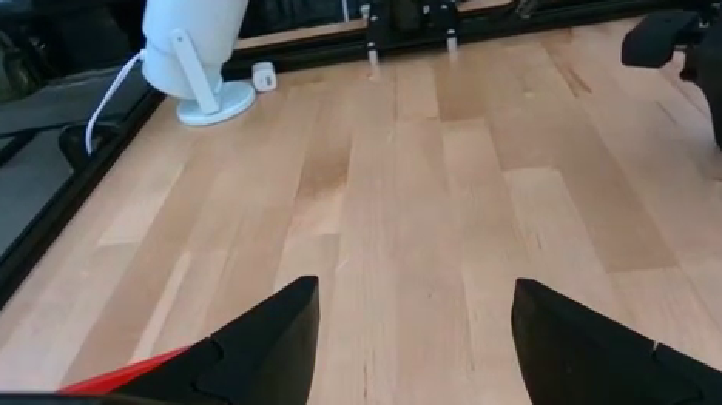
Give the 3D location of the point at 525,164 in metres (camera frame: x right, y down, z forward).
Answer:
(0.147, -0.034, 0.444)

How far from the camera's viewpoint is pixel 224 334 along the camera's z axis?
0.075 m

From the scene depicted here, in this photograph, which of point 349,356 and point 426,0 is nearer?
point 349,356

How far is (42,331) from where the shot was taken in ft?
1.282

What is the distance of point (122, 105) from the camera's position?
2.209 ft

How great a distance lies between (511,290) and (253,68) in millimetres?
491

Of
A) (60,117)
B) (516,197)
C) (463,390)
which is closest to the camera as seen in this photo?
(463,390)

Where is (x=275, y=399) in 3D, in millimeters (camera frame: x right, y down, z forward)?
(-13, 29, 74)

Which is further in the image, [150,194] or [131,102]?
[131,102]

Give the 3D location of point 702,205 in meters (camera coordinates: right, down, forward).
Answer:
(0.254, 0.002, 0.364)

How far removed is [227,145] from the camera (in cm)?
57.7

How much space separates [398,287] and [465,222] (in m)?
0.082

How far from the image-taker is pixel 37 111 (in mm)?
3175

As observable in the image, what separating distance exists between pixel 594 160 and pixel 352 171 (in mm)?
219

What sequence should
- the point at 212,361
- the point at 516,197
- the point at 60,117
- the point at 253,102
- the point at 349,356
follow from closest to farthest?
1. the point at 212,361
2. the point at 349,356
3. the point at 516,197
4. the point at 253,102
5. the point at 60,117

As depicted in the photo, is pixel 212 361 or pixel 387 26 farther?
pixel 387 26

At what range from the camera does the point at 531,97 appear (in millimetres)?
535

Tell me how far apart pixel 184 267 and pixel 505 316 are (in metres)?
0.262

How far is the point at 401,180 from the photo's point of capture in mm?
461

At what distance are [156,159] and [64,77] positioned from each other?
346.2cm

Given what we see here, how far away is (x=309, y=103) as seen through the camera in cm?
62.8

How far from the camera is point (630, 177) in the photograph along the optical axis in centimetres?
40.3

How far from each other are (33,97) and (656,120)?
3903 millimetres
